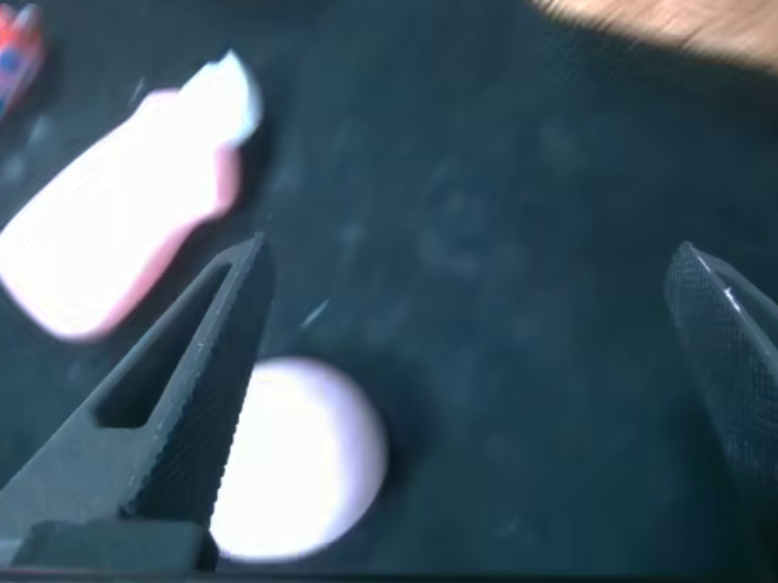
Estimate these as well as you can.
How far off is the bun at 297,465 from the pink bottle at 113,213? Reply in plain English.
The pink bottle at 113,213 and the bun at 297,465 sit about 11.7 centimeters from each other.
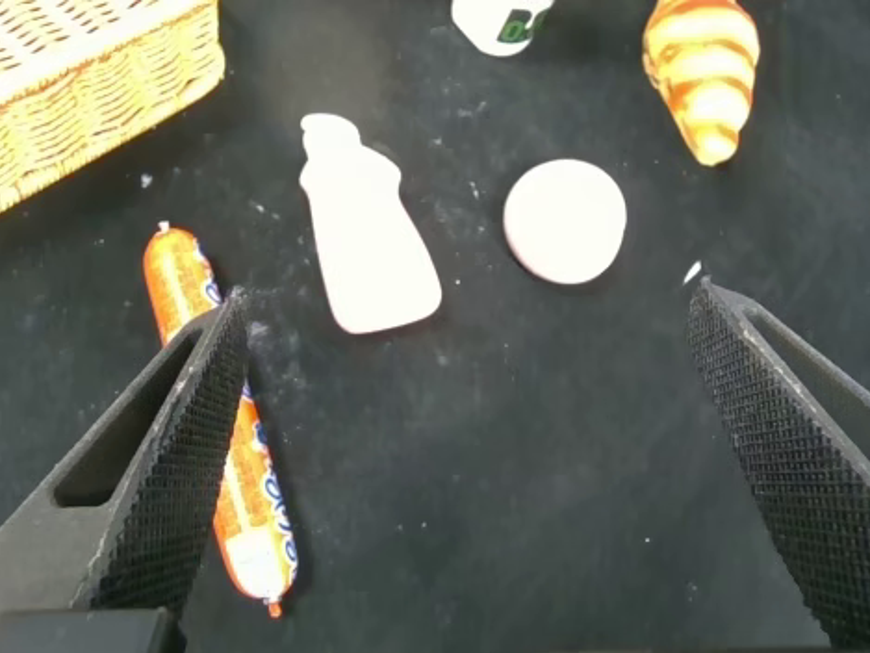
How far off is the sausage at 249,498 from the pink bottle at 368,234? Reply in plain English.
The pink bottle at 368,234 and the sausage at 249,498 sit about 13.3 centimeters from each other.
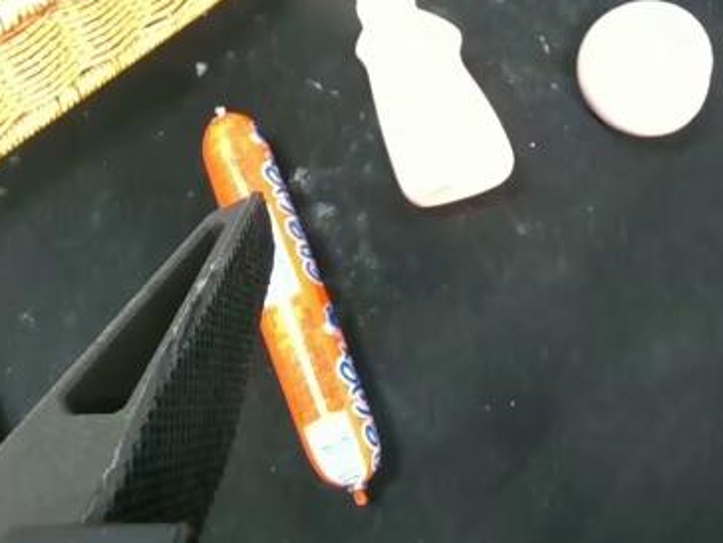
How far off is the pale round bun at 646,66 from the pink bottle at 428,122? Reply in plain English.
The pink bottle at 428,122 and the pale round bun at 646,66 sit about 11.4 centimeters from each other.
